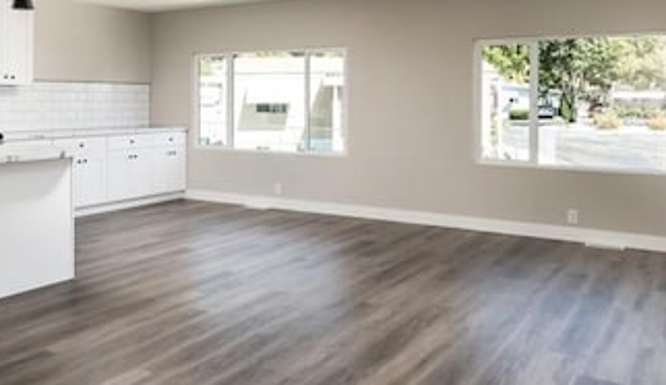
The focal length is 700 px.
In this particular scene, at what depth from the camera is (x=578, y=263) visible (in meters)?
5.92

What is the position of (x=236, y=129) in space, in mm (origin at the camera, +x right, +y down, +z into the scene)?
(-1250, -812, 8918)

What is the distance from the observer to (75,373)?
3.24 meters

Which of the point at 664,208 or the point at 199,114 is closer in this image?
the point at 664,208

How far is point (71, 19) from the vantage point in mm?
7961

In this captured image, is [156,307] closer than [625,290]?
Yes

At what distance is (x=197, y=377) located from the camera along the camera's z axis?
129 inches

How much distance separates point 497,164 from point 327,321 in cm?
359

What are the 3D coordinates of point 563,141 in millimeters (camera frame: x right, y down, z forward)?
(2141, -489, 6990)

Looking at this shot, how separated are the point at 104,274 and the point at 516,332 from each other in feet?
9.41

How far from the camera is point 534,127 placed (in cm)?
711

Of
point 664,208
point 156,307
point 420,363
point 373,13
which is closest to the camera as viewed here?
point 420,363

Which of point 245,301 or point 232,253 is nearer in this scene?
point 245,301

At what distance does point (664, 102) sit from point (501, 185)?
1.57 m

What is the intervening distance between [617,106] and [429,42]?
1.88 metres

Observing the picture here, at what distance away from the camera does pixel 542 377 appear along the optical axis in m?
3.51

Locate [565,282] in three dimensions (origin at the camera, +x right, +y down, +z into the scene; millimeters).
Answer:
(1625, 633, 5311)

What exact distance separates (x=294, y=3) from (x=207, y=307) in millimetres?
4854

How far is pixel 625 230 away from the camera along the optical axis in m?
6.72

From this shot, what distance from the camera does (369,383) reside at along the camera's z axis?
334 centimetres

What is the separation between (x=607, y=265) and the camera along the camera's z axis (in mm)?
5889

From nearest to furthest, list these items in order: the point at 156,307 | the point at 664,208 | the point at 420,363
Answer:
the point at 420,363
the point at 156,307
the point at 664,208

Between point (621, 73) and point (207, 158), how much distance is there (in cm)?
485
